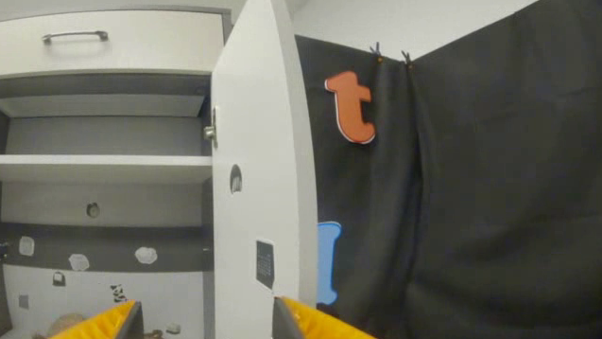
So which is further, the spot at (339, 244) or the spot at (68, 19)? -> the spot at (339, 244)
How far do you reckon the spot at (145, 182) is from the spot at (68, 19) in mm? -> approx. 413 mm
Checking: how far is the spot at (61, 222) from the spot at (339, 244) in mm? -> approx. 761 mm
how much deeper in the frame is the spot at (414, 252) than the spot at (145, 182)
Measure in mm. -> approx. 437 mm
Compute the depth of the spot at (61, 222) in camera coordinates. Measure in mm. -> approx. 513 mm
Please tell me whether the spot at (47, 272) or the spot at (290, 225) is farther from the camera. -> the spot at (47, 272)
